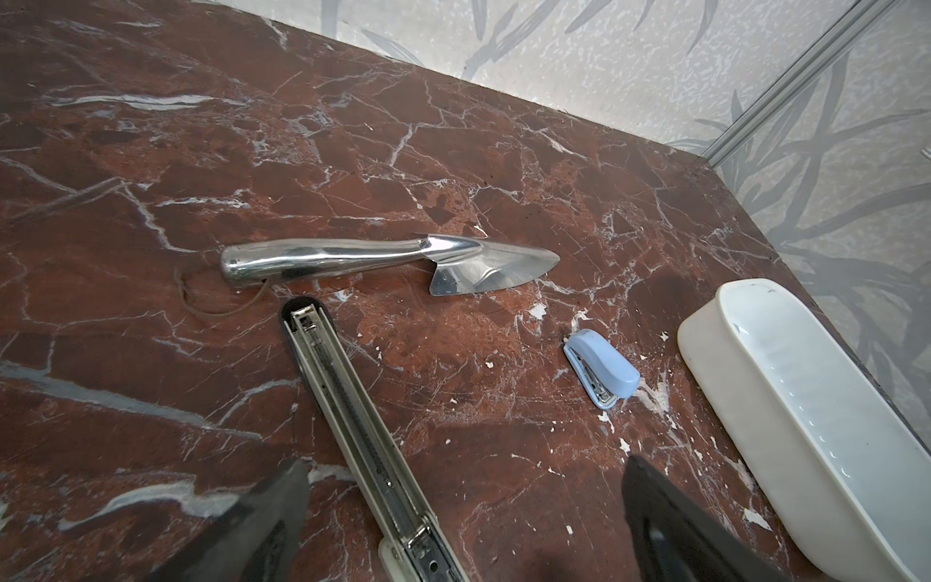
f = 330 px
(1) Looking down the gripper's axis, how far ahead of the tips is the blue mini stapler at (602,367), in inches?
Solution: 5.7
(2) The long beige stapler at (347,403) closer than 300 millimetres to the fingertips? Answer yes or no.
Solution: yes
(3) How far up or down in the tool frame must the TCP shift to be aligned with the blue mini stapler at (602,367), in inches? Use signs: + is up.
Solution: -3.2
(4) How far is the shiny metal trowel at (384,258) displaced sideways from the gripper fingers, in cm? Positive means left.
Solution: 5.7
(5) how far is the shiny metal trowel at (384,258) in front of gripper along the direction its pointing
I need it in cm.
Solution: 16.8
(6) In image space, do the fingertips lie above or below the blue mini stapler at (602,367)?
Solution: below
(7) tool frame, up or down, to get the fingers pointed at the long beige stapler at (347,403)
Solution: down
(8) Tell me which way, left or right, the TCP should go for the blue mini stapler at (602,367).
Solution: right
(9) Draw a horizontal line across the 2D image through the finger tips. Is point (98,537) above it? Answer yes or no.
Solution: no
